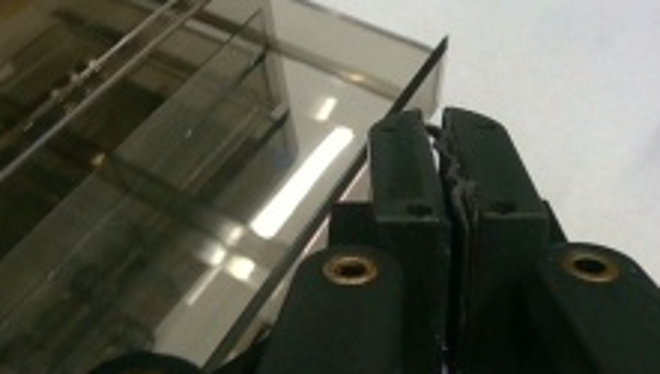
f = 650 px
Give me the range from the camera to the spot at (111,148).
Its depth is about 190 mm.
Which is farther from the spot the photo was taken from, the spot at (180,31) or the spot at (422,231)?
The spot at (180,31) is the more distant one.
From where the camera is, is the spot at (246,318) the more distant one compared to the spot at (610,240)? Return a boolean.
false
